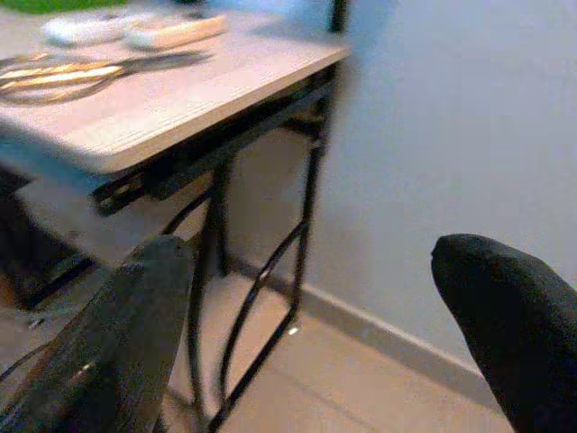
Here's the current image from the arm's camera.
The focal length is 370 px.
Please report the distance between the lens and the point at (103, 160). Use m.
Answer:
0.239 m
Which is nearer to us in this shot, the point at (171, 51) or the point at (151, 247)?
Answer:
The point at (151, 247)
I'd like the distance from the camera to the point at (144, 280). Use m.
Answer:
0.071 m
How far off is the point at (154, 317) from whoever took this picture (m)?
Answer:
0.069 m
